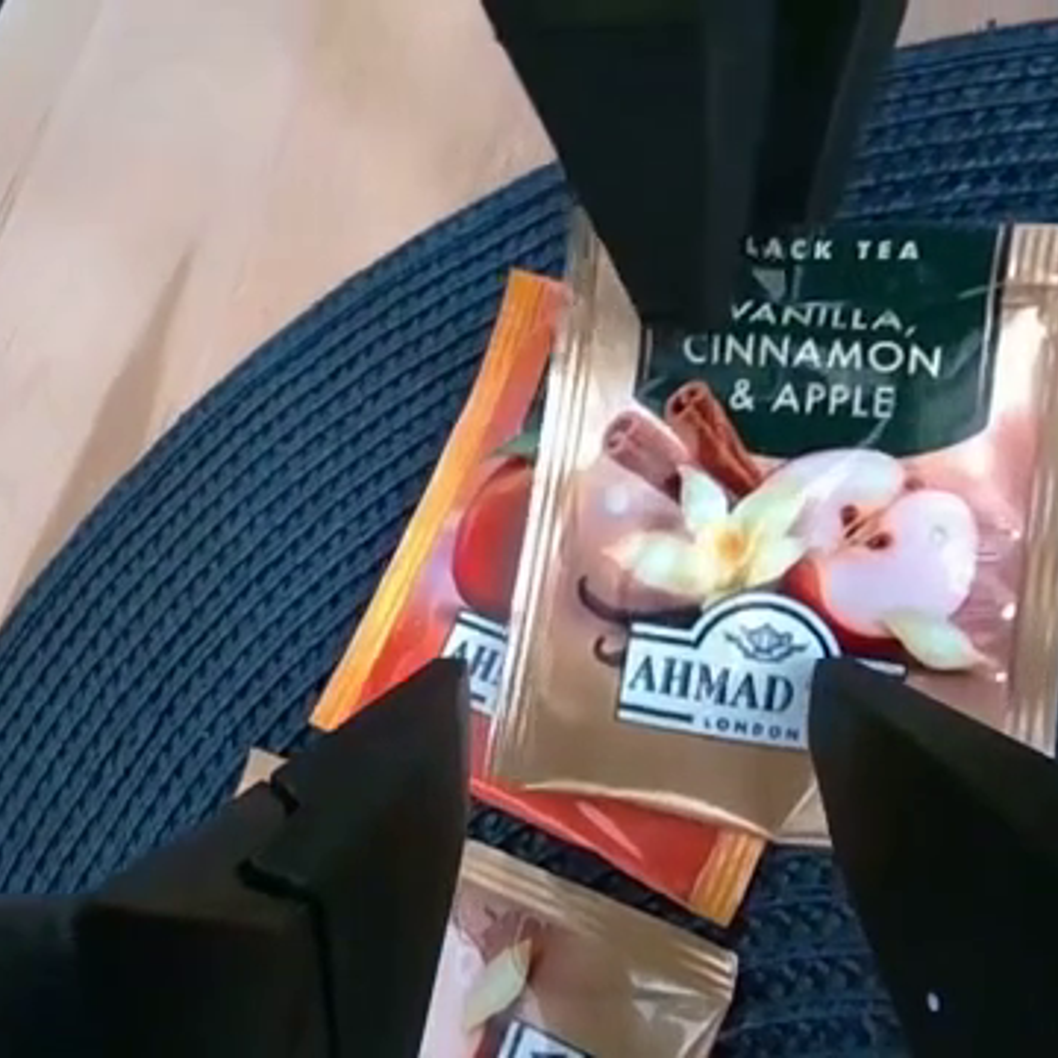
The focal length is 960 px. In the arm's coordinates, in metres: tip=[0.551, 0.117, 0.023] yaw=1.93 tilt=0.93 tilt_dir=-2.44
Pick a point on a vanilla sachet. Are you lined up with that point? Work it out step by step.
Vanilla sachet: at (803, 545)
Where the gripper would land if lowered vertically: (681, 712)
Error right in the image ≈ 0.017 m
Error up in the image ≈ 0.018 m
Image right, in the arm's axes = (cos(yaw), sin(yaw)) = (cos(1.93), sin(1.93)) = (-0.352, 0.936)
Image up, in the arm's axes = (-sin(yaw), cos(yaw)) = (-0.936, -0.352)
Move = error right × image right + error up × image up = 0.017 × (-0.352, 0.936) + 0.018 × (-0.936, -0.352) = (-0.023, 0.010) m
New position = tip + move = (0.551, 0.117) + (-0.023, 0.010) = (0.528, 0.127) m
Length of the move = √((-0.023)² + 0.010²) = 0.025 m
Lined up (within 0.02 m)? 0.025 ≥ 0.02, so no
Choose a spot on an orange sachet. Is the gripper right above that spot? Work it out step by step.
Orange sachet: at (462, 574)
Where the gripper would land if lowered vertically: (681, 712)
Error right in the image ≈ -0.031 m
Error up in the image ≈ 0.025 m
Image right, in the arm's axes = (cos(yaw), sin(yaw)) = (cos(1.93), sin(1.93)) = (-0.352, 0.936)
Image up, in the arm's axes = (-sin(yaw), cos(yaw)) = (-0.936, -0.352)
Move = error right × image right + error up × image up = -0.031 × (-0.352, 0.936) + 0.025 × (-0.936, -0.352) = (-0.012, -0.038) m
New position = tip + move = (0.551, 0.117) + (-0.012, -0.038) = (0.539, 0.079) m
Length of the move = √((-0.012)² + (-0.038)²) = 0.040 m
Lined up (within 0.02 m)? 0.040 ≥ 0.02, so no
